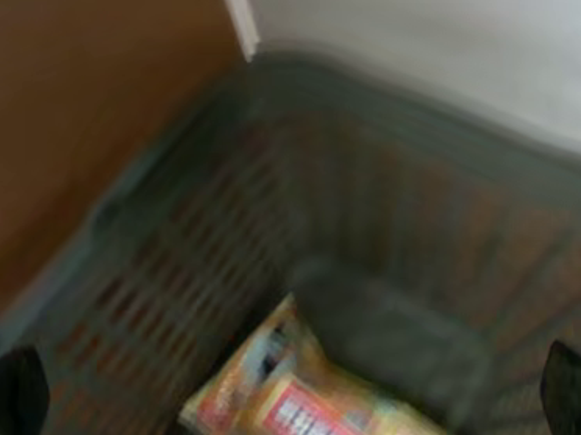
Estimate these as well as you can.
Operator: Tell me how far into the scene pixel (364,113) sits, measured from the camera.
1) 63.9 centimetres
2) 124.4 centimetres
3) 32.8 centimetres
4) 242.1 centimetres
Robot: 3)
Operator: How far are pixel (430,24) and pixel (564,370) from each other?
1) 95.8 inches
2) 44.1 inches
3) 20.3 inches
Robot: 3)
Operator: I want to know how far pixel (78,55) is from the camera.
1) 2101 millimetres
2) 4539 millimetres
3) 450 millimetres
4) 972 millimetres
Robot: 3)
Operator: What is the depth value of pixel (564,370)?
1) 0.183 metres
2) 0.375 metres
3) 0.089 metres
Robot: 3)
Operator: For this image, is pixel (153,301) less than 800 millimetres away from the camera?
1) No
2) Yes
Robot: 2)
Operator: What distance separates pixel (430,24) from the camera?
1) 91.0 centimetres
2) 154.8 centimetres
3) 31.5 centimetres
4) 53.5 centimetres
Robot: 4)
